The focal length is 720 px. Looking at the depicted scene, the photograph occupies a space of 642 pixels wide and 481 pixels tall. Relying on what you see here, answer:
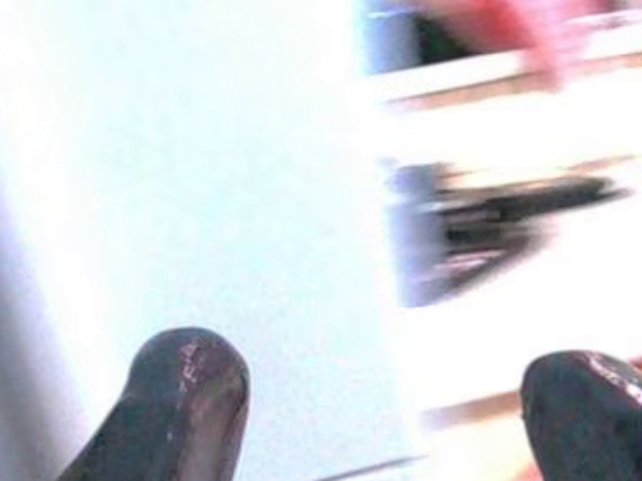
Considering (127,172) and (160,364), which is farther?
(127,172)

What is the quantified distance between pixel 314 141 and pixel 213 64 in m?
0.04

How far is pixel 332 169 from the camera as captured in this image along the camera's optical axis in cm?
27.0

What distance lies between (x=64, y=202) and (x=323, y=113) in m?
0.10

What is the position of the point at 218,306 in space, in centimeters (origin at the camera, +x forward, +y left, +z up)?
(27.0, 3.9, -2.6)

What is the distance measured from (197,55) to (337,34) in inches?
2.00

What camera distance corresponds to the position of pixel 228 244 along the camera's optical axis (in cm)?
26.7

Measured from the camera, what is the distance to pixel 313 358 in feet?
0.92

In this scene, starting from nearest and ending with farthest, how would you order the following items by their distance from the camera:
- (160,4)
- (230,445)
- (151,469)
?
1. (151,469)
2. (230,445)
3. (160,4)

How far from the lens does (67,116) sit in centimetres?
24.9

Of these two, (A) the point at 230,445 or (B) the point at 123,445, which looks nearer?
(B) the point at 123,445

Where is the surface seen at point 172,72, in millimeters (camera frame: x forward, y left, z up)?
(255, 52, 58)

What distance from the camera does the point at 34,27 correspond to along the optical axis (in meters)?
0.24

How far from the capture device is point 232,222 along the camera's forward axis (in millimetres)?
267

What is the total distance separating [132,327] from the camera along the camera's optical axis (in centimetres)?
26.3

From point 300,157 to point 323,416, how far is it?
0.340 ft

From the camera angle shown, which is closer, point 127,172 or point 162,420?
point 162,420

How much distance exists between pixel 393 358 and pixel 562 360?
0.631 ft

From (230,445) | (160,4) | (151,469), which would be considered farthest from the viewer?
(160,4)

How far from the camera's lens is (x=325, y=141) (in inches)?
10.57

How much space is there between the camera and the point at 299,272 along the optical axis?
10.76 inches

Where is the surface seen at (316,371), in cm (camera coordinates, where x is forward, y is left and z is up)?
(28.0, 0.2, -5.3)

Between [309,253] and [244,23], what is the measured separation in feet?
0.28
